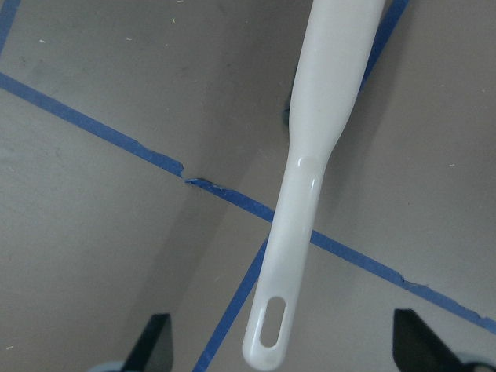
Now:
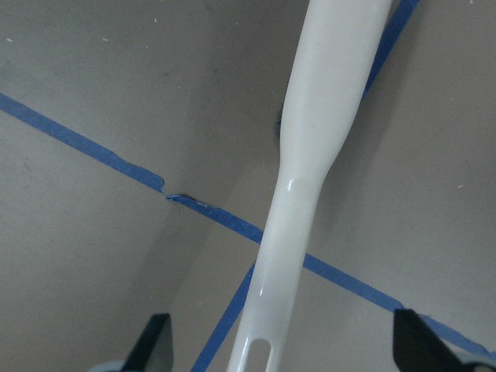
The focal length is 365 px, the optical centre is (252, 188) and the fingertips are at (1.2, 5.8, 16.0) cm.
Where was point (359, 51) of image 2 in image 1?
[357, 44]
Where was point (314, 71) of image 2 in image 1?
[318, 62]
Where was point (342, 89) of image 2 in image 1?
[343, 77]
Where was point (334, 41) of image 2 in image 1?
[336, 35]
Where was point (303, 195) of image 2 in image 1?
[311, 172]
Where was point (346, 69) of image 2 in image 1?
[346, 60]
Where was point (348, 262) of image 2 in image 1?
[350, 237]
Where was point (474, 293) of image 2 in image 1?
[467, 263]
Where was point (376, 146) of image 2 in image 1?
[374, 130]
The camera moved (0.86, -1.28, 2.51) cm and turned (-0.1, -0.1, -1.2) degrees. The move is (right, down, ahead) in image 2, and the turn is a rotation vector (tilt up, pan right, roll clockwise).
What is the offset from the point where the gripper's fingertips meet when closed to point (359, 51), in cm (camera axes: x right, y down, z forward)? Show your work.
In image 1: (357, 44)
Lens distortion: small
Corrected for the turn = (357, 44) rotated by (0.1, 0.1, 1.2) degrees = (361, 45)
Shift in y = 45 − 51 = -6 px, too small to triangulate
Depth ≈ 17.7 cm
Right of the camera = (x − centre x) × depth / focal length = (359 − 252) × 17.7 / 365 = 5.2 cm
Down from the camera = (y − centre y) × depth / focal length = (51 − 188) × 17.7 / 365 = -6.6 cm
From the fingertips = (right, down, depth) − fingertips = (5.2, -6.6, 17.7) − (1.2, 5.8, 16.0) = (4.0, -12.4, 1.7) cm
Would the fingertips close on that exact spot? no
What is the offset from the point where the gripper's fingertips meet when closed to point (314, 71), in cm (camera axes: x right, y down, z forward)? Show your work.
In image 1: (318, 62)
Lens distortion: small
Corrected for the turn = (318, 62) rotated by (0.1, 0.1, 1.2) degrees = (321, 63)
Shift in y = 63 − 71 = -8 px, too small to triangulate
Depth ≈ 17.8 cm
Right of the camera = (x − centre x) × depth / focal length = (314 − 252) × 17.8 / 365 = 3.0 cm
Down from the camera = (y − centre y) × depth / focal length = (71 − 188) × 17.8 / 365 = -5.7 cm
From the fingertips = (right, down, depth) − fingertips = (3.0, -5.7, 17.8) − (1.2, 5.8, 16.0) = (1.8, -11.5, 1.8) cm
Would the fingertips close on that exact spot? no
